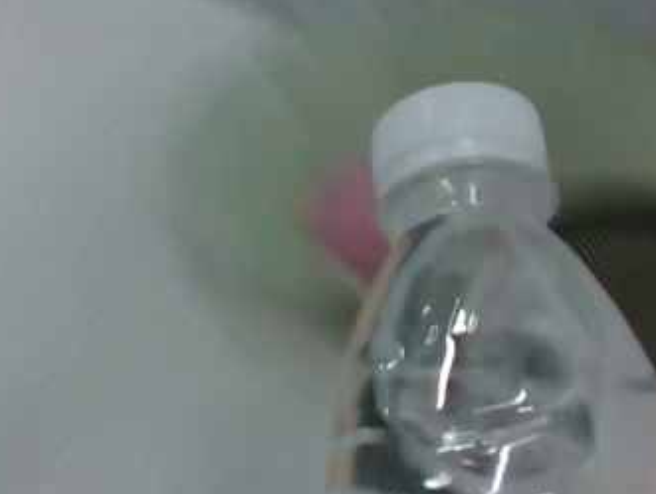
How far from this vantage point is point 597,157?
538 millimetres

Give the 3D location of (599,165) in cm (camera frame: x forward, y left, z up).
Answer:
(53.5, -11.8, 3.5)

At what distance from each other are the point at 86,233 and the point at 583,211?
268 millimetres

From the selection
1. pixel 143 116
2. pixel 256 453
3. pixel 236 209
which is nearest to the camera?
pixel 256 453

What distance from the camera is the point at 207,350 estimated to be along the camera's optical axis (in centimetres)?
49.5

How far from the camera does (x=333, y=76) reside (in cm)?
58.3

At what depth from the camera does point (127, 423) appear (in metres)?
0.465

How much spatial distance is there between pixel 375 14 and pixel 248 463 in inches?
9.66

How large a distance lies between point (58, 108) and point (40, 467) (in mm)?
266

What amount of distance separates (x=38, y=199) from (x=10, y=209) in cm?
1.4

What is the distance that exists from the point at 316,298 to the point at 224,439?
0.073 metres

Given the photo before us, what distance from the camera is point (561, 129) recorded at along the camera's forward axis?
557 millimetres

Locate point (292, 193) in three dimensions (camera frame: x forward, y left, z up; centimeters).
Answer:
(56.0, 1.7, 2.5)

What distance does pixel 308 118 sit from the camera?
57.8cm

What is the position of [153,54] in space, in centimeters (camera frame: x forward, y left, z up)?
(69.8, 10.2, 11.3)

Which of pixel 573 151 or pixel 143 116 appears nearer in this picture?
pixel 573 151

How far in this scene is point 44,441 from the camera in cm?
46.0

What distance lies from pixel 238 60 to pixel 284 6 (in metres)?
0.166

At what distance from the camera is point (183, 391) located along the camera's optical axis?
477mm

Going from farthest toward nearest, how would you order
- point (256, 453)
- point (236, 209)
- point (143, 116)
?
point (143, 116) → point (236, 209) → point (256, 453)

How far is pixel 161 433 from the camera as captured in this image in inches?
18.11

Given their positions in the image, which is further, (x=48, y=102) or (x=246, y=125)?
(x=48, y=102)

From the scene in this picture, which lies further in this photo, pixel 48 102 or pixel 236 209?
pixel 48 102
